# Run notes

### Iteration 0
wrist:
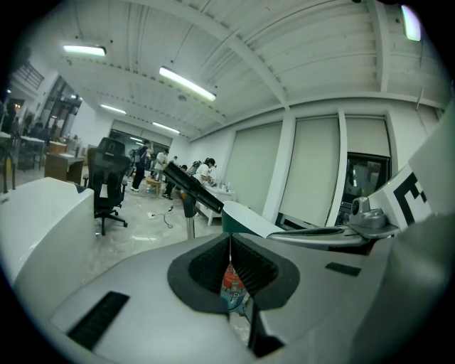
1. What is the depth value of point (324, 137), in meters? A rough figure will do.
1.4
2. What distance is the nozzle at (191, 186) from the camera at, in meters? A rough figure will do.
0.4
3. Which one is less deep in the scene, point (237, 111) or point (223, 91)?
point (223, 91)
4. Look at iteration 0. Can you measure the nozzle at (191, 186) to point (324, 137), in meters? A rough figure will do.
2.1

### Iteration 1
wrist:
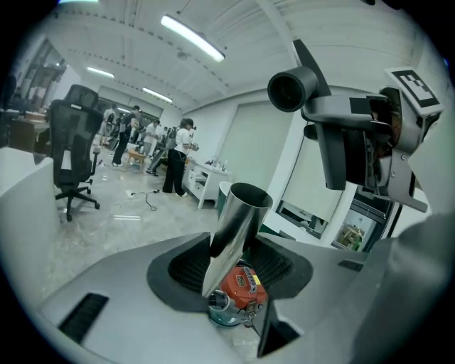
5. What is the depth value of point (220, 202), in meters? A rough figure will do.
1.2
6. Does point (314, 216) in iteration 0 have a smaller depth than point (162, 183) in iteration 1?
yes

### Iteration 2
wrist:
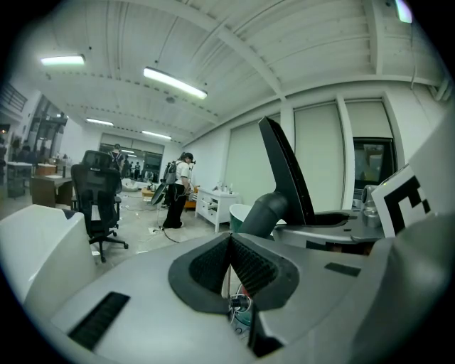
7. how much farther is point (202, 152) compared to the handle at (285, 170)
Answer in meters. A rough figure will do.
3.7
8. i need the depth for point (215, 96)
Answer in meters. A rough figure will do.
2.1
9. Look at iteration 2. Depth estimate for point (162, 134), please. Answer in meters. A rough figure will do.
3.9
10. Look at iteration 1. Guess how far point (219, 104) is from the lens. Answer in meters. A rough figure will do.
2.9
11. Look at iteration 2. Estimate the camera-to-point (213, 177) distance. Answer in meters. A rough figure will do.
3.1
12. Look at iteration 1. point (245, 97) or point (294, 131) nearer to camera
point (294, 131)
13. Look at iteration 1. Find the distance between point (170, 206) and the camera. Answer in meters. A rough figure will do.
1.6
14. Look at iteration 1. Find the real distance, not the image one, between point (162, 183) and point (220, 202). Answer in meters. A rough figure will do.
1.8
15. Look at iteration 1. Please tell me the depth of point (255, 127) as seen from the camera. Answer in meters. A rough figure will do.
2.1
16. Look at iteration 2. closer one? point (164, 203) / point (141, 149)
point (164, 203)
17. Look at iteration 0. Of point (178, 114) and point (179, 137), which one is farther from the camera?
point (179, 137)
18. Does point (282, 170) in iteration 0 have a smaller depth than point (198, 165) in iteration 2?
yes
